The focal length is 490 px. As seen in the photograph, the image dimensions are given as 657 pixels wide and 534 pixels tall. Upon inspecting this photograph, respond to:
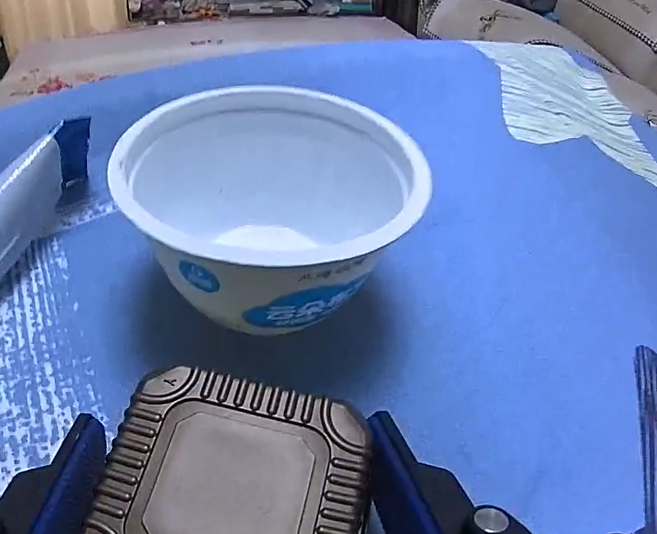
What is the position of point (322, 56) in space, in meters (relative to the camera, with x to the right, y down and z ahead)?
(0.001, -0.128, 0.279)

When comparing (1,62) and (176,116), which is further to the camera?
(1,62)

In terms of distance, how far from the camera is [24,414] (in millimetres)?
121

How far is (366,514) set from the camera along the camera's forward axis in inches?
3.79

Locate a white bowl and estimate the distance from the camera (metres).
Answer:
(270,211), 0.181 metres

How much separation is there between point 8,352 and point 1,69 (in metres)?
2.482

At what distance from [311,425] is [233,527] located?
0.094ft

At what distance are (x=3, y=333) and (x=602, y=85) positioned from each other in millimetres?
461

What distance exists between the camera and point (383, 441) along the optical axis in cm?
10.1

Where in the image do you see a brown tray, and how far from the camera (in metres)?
(228, 515), 0.087 metres

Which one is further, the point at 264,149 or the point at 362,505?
the point at 264,149

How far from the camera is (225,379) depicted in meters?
0.110

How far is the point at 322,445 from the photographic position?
10.2 cm

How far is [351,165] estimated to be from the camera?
169 mm

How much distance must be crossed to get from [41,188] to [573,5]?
229.9 centimetres

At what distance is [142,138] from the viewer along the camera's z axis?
14.2 cm

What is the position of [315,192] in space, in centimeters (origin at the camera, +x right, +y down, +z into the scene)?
(-0.4, -2.7, 17.8)

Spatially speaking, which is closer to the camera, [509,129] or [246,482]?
[246,482]

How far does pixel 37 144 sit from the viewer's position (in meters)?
0.161

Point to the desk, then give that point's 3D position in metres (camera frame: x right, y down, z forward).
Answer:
(507, 298), at (0.072, 0.011, 0.184)
